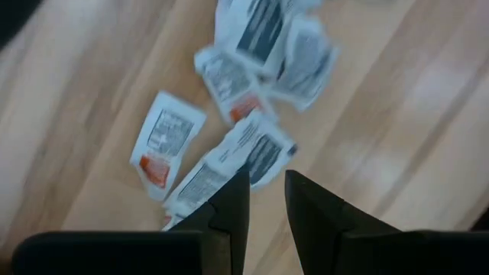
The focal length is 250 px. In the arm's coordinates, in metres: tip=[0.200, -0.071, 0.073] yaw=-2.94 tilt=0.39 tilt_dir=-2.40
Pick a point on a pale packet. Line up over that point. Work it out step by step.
Pale packet: pixel (252, 149)
Going straight down, the gripper lands at: (231, 156)
Error right in the image ≈ 0.014 m
Error up in the image ≈ 0.004 m
Image right, in the arm's axes = (cos(yaw), sin(yaw)) = (cos(-2.94), sin(-2.94)) = (-0.980, -0.200)
Image up, in the arm's axes = (-sin(yaw), cos(yaw)) = (0.200, -0.980)
Move = error right × image right + error up × image up = 0.014 × (-0.980, -0.200) + 0.004 × (0.200, -0.980) = (-0.013, -0.007) m
Target = tip + move = (0.200, -0.071) + (-0.013, -0.007) = (0.187, -0.078) m
Length of the move = √((-0.013)² + (-0.007)²) = 0.015 m
Lined up before the move (within 0.02 m)? 0.015 < 0.02, so yes
